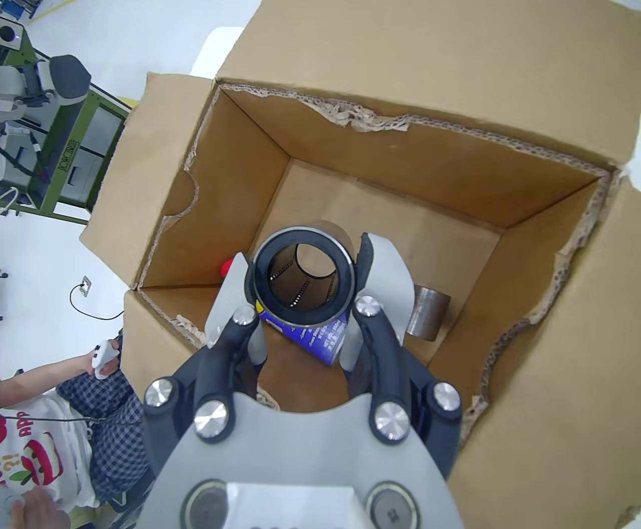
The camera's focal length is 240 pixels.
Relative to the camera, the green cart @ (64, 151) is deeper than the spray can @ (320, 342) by 31.0 inches.
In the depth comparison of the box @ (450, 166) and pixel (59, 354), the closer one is the box @ (450, 166).
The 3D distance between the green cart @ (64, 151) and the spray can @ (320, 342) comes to 59.4 inches.
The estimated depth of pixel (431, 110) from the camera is 5.5 inches.
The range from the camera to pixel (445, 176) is 7.7 inches.
